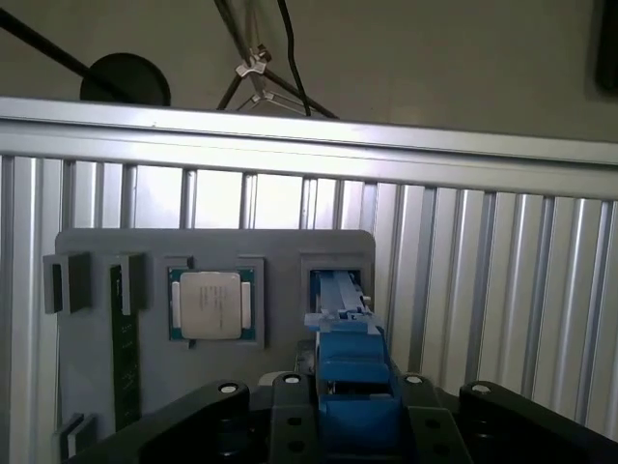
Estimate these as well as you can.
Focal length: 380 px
Question: Is the spot at pixel [525, 101] at a shallower depth than the disk seen at [348, 362]?
Answer: No.

